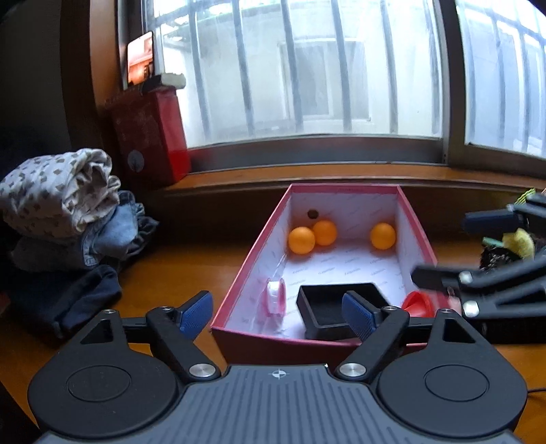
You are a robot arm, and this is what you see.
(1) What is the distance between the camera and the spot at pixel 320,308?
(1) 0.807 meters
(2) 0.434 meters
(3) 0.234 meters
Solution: (3) 0.234 meters
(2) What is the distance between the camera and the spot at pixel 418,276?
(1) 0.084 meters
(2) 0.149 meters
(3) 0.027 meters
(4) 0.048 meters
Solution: (2) 0.149 meters
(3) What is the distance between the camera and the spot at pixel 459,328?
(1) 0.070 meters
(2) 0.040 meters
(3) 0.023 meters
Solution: (1) 0.070 meters
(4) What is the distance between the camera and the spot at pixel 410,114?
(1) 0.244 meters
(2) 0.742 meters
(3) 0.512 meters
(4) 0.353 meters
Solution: (3) 0.512 meters
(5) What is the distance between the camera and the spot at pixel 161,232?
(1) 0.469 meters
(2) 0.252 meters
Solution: (1) 0.469 meters
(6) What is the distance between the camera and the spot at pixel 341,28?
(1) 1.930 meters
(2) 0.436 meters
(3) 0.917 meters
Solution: (2) 0.436 meters
